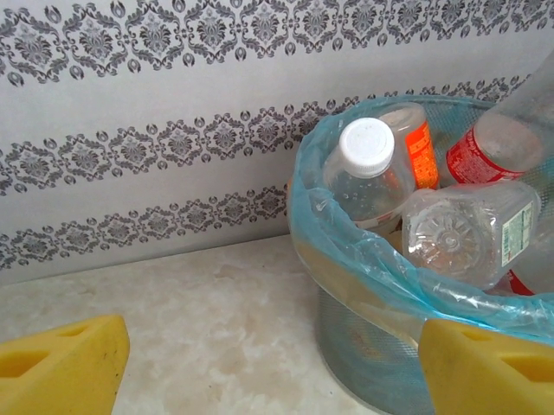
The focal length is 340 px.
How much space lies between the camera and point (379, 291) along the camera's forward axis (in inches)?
8.31

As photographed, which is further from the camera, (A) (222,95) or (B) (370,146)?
(A) (222,95)

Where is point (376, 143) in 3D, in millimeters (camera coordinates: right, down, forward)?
(63, -41, 205)

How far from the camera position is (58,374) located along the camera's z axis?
0.215 feet

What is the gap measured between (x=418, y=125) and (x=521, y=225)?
0.427ft

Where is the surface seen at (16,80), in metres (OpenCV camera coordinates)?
(-0.267, -0.136, 0.354)

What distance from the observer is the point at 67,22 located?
33.2 cm

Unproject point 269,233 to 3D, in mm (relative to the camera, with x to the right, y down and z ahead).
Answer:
(-3, 42, 607)

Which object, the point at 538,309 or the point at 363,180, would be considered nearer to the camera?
the point at 538,309

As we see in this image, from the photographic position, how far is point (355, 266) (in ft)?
0.695

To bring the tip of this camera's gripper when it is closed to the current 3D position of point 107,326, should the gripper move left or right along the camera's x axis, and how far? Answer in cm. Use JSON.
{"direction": "left", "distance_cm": 4.2}

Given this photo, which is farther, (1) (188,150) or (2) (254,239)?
(2) (254,239)

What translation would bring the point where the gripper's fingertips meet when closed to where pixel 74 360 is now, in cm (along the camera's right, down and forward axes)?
(-4.2, -0.3, -2.3)

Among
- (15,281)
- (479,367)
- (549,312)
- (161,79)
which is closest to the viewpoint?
(479,367)

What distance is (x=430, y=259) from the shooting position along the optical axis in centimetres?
22.9

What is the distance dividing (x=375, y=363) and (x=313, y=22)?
37.3 cm

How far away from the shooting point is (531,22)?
0.456 meters

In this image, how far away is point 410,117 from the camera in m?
0.321

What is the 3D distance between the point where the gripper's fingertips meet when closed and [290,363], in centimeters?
38.4

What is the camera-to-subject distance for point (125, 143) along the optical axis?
1.414 ft

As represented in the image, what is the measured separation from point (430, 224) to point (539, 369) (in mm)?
175

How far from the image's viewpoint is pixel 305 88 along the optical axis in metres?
0.442

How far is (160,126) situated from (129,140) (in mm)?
44

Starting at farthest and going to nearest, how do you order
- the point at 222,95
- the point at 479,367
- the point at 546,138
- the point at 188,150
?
the point at 188,150
the point at 222,95
the point at 546,138
the point at 479,367

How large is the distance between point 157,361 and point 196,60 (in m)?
0.380

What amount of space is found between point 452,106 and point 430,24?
0.450 ft

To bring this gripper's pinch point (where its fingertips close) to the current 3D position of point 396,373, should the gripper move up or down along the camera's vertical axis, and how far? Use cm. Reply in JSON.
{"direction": "down", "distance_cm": 11.8}
